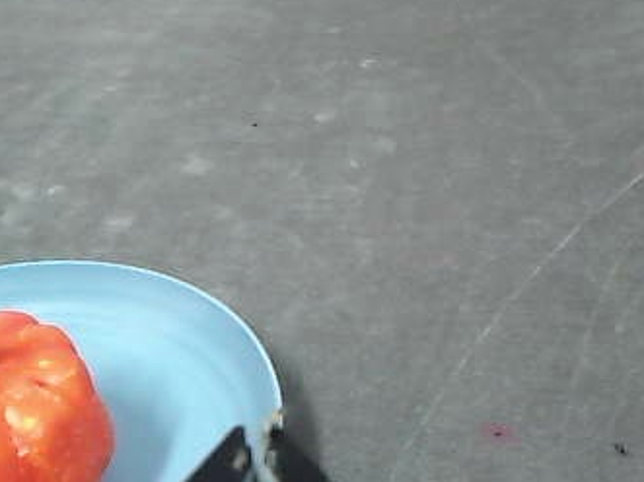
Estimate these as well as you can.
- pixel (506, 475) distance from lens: 0.278m
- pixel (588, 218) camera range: 0.401m
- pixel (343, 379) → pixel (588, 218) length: 0.150m
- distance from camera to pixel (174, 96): 0.559m
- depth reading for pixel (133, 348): 0.332m
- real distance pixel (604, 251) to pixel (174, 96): 0.295m
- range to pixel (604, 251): 0.379m
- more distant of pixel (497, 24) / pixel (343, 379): Pixel (497, 24)
